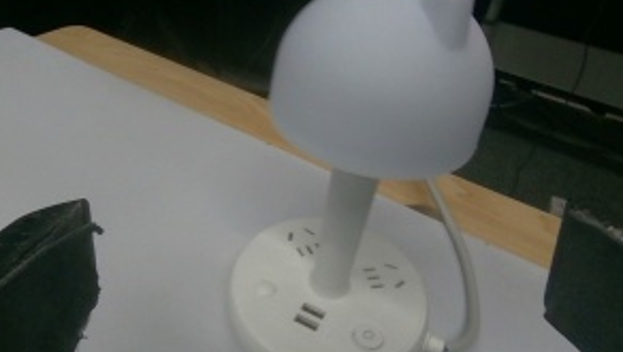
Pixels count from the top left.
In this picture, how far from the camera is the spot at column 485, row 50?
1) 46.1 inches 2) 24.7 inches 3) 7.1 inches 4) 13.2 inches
3
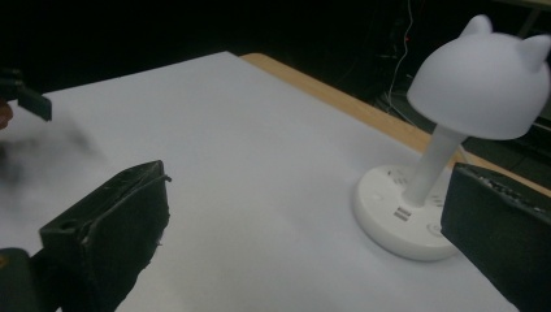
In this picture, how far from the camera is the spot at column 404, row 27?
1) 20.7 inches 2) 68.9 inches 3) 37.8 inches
2
